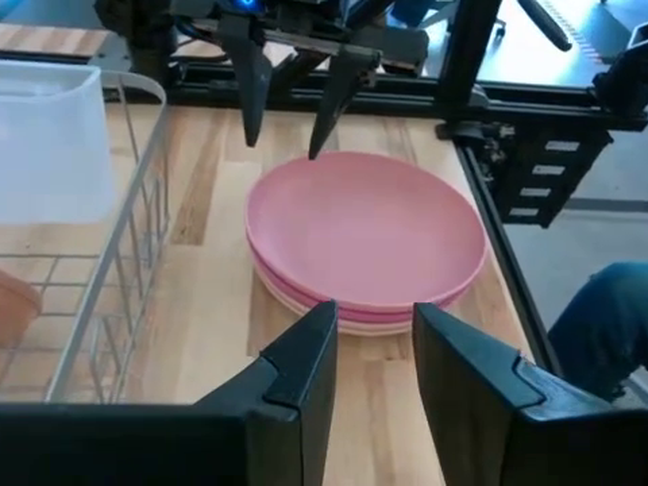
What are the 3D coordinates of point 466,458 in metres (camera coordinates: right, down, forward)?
(0.024, 0.037, 0.073)

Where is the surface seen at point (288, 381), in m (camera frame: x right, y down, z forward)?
(-0.005, 0.021, 0.066)

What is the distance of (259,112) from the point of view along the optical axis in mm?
334

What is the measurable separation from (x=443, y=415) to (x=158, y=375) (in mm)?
273

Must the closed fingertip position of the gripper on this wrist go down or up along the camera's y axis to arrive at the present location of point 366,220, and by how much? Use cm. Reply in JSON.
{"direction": "up", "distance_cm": 4.0}

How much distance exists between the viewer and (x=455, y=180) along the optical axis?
1.565ft

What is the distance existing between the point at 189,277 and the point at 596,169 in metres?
1.904

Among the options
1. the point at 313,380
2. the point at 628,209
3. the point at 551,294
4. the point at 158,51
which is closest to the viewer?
the point at 313,380

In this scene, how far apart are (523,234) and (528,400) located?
1571 mm

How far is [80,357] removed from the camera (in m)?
0.315

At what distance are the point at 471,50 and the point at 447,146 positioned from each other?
10.7 cm

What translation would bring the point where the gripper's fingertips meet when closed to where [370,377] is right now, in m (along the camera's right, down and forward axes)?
(0.021, 0.079, 0.211)

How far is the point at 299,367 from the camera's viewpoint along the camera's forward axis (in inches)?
2.75

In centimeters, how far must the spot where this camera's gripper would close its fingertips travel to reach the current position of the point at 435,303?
19.8

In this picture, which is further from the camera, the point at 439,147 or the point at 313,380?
the point at 439,147

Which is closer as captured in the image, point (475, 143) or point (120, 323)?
point (120, 323)

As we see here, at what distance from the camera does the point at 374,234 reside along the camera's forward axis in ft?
1.276

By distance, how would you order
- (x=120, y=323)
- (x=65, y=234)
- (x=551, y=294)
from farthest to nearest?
1. (x=551, y=294)
2. (x=65, y=234)
3. (x=120, y=323)

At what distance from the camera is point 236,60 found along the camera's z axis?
31.7 centimetres

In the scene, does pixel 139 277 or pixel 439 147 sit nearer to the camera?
pixel 139 277

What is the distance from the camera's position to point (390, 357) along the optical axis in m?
0.332

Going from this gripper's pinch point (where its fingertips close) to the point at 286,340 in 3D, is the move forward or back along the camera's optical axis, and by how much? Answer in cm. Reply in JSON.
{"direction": "back", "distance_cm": 2.8}

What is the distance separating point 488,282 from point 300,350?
0.344 metres

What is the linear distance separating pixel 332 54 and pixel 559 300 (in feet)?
4.162

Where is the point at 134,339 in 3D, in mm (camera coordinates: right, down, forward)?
(-141, 72, 326)

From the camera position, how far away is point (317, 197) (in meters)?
0.400

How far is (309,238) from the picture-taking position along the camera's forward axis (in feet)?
1.226
